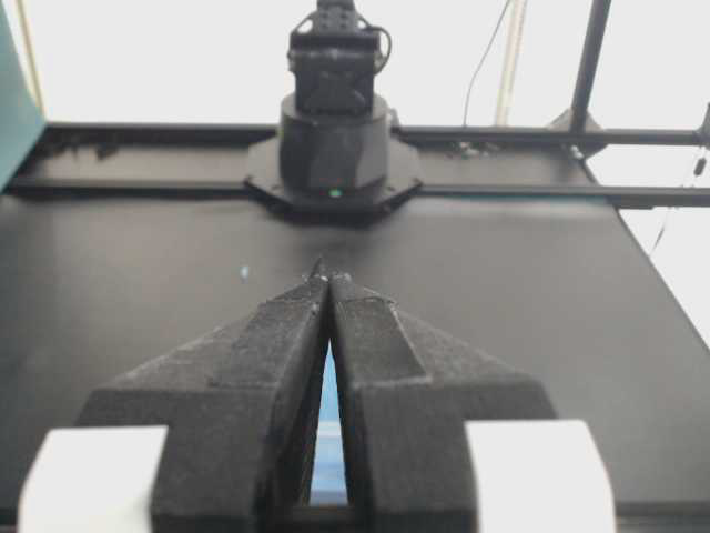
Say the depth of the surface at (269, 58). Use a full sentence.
Relative to the camera, the surface at (269, 58) sits at a depth of 140.5 centimetres.
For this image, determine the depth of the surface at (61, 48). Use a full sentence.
Along the camera's viewing axis, the surface at (61, 48) is 140.1 centimetres out.
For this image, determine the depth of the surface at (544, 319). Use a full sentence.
The surface at (544, 319) sits 65.7 centimetres from the camera.
